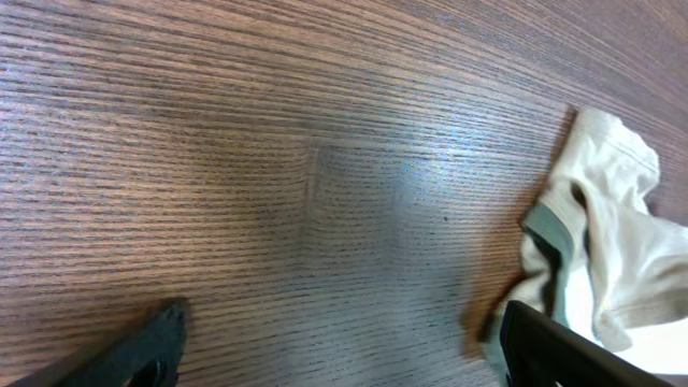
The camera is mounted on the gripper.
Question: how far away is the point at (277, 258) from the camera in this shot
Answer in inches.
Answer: 4.4 inches

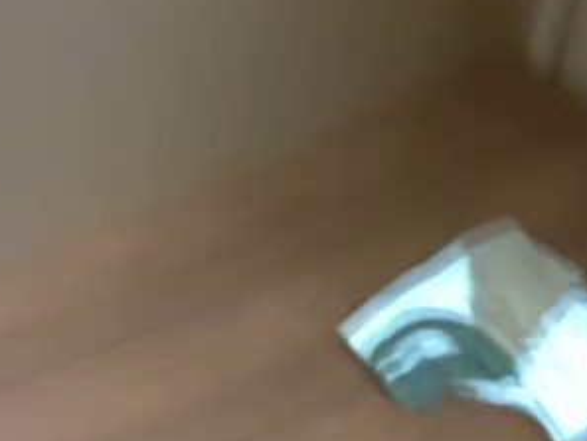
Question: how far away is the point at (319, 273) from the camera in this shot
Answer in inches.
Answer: 19.0 inches

